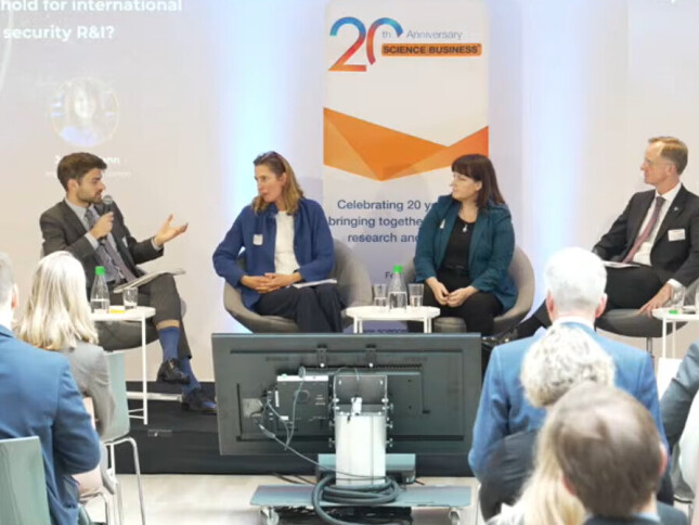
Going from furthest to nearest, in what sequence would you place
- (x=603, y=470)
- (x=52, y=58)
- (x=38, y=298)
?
(x=52, y=58) > (x=38, y=298) > (x=603, y=470)

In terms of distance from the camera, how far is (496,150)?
7.87 m

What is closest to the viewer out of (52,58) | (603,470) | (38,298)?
(603,470)

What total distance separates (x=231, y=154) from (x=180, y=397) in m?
1.84

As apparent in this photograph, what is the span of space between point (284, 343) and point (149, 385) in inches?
140

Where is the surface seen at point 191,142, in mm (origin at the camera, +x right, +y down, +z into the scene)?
(-1048, -794, 7854)

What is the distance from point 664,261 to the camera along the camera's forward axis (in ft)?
22.3

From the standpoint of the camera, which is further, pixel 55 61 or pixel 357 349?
pixel 55 61

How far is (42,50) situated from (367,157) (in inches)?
88.5

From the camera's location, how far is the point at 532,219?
311 inches

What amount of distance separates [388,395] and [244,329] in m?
3.86

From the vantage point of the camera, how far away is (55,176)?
7738mm

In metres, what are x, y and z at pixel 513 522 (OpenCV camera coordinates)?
(0.31, 0.49, 2.23)

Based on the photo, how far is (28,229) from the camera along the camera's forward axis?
308 inches

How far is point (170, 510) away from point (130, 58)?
11.1 feet

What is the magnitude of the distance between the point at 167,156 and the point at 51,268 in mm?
4079

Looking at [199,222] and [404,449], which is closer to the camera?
[404,449]

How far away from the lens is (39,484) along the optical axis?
124 inches

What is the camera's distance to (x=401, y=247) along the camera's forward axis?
7.50 metres

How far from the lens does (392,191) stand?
7.41 m

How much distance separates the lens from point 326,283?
6.88m

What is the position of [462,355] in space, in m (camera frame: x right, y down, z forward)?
(0.39, 0.32, 4.09)

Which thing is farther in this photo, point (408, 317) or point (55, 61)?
point (55, 61)
